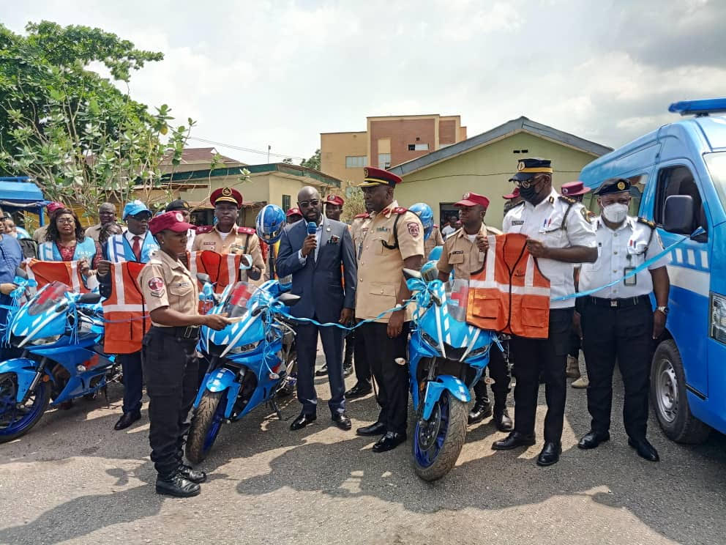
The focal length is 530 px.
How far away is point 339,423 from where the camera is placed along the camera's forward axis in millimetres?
4391

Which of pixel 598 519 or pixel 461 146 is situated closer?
pixel 598 519

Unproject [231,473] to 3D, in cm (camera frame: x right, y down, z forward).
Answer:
(-89, 136, 356)

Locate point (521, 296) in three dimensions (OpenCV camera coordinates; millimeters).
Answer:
(1059, 159, 3510)

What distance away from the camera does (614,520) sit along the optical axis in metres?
2.89

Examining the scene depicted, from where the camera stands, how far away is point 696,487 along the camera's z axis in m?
3.23

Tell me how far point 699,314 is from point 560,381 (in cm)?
98

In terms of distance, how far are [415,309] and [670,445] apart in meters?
2.10

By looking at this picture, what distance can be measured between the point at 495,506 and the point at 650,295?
81.1 inches

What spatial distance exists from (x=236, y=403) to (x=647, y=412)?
9.71 feet

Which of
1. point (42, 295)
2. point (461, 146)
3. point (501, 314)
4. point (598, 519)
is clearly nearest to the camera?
point (598, 519)

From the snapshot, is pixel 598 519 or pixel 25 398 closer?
pixel 598 519

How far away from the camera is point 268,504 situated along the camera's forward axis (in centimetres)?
314

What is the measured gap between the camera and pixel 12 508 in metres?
3.15

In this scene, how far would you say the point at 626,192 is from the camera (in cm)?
381

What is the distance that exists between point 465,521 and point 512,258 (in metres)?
1.67

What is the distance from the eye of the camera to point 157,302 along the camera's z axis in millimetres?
3020

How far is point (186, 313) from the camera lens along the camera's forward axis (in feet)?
10.5

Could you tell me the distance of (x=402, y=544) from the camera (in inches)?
107

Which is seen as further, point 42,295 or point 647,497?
point 42,295

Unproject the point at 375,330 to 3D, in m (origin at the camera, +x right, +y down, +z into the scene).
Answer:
(0.10, 0.44, 4.00)

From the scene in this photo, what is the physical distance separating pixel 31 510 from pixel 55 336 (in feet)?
5.05

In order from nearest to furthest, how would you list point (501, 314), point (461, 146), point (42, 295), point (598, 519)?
point (598, 519) → point (501, 314) → point (42, 295) → point (461, 146)
